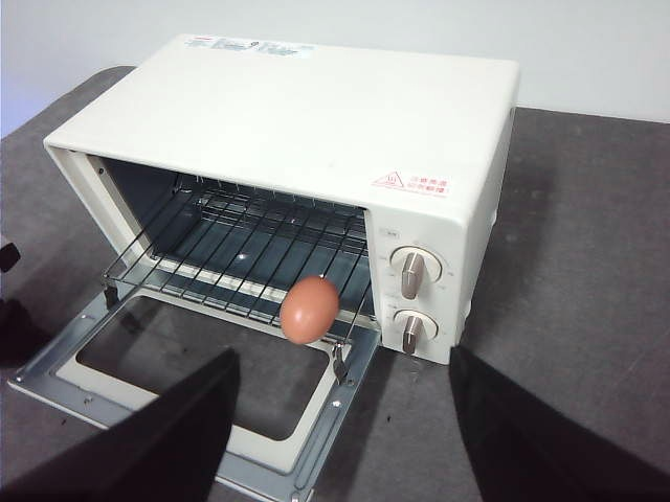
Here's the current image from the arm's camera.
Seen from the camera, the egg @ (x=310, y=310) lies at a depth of 36.1 cm.
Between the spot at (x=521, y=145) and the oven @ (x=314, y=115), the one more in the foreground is the oven @ (x=314, y=115).
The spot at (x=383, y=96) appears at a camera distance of 38.3 cm.
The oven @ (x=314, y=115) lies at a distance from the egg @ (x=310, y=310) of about 15.3 cm.
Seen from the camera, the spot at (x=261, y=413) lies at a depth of 42.7 cm.
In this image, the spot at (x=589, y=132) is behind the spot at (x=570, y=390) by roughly 24.2 cm.
